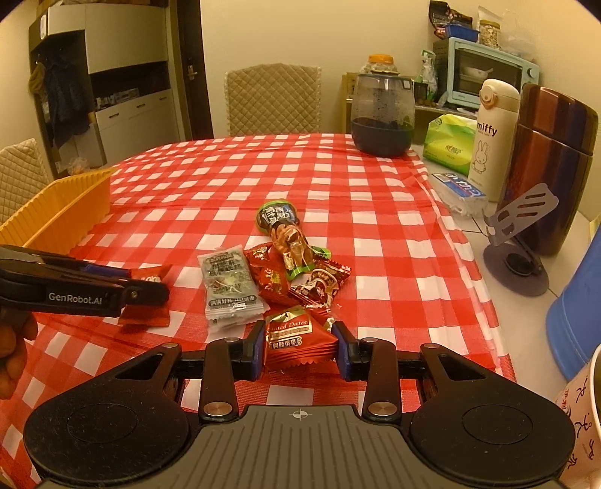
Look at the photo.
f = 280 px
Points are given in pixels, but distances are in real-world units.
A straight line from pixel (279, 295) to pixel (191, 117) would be 138.1 inches long.
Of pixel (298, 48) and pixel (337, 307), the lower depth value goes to pixel (337, 307).
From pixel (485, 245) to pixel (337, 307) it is 7.9 inches.
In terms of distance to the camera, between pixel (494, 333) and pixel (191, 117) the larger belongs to pixel (191, 117).
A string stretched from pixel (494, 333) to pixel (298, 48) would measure 56.8 inches.
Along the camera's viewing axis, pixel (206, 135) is 121.3 inches out.
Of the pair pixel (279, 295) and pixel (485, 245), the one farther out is pixel (485, 245).
